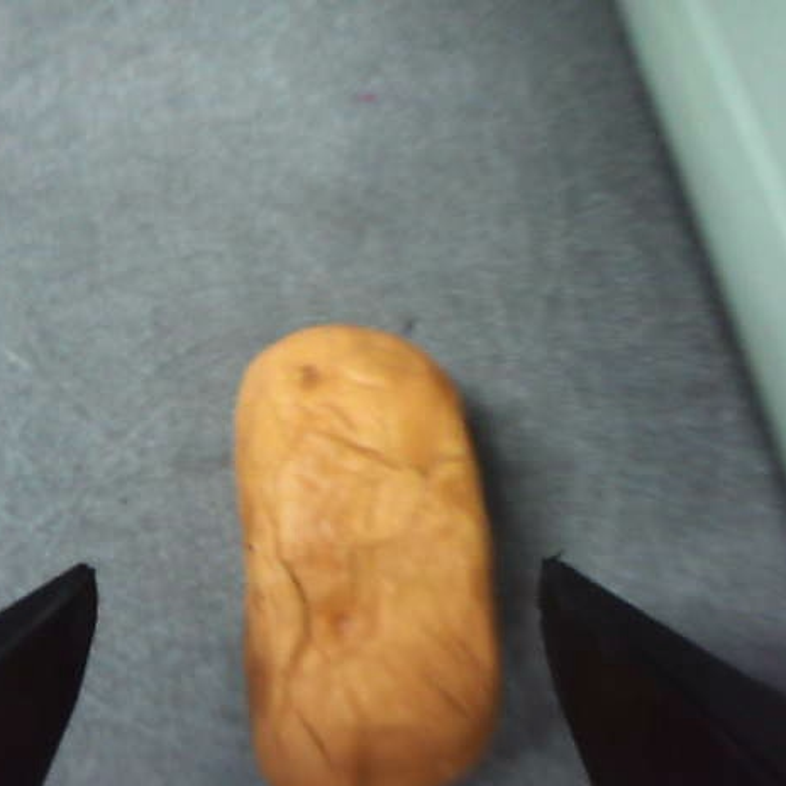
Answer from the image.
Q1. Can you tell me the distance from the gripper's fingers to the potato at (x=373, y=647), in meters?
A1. 0.018m

